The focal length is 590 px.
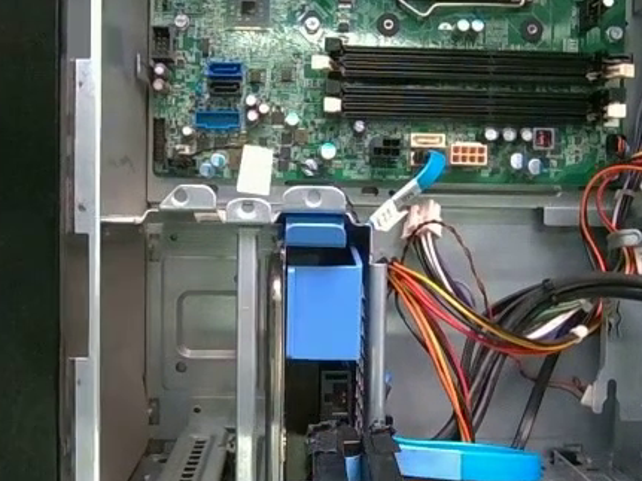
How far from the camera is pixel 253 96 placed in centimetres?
29.7

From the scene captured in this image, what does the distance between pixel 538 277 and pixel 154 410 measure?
22.4 cm

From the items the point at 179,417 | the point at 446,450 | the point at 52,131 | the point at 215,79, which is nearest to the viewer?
the point at 52,131

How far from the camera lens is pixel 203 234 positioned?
0.321 meters

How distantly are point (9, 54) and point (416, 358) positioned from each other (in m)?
0.252

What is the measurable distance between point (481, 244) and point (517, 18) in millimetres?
122

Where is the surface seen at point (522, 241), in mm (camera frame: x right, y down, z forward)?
(111, 1, 328)

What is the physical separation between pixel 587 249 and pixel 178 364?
226 millimetres

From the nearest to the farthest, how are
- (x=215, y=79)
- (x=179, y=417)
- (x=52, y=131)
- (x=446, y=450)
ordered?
(x=52, y=131)
(x=446, y=450)
(x=215, y=79)
(x=179, y=417)

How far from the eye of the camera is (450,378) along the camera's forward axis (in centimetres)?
25.8

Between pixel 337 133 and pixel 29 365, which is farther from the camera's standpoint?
pixel 337 133

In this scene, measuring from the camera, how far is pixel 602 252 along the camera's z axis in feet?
1.041

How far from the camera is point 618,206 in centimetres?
30.4

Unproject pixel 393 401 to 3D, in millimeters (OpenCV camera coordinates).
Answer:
(40, 89, 329)

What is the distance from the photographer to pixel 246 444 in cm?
17.2

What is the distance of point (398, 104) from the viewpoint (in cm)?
30.2

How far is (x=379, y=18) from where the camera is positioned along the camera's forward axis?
30.6cm

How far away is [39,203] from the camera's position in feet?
0.479

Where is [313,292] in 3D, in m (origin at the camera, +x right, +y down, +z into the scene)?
(-0.002, 0.015, 0.167)

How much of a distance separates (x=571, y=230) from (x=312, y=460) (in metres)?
0.240

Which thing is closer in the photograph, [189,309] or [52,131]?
[52,131]

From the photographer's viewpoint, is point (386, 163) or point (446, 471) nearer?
point (446, 471)

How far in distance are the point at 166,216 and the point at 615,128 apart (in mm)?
256
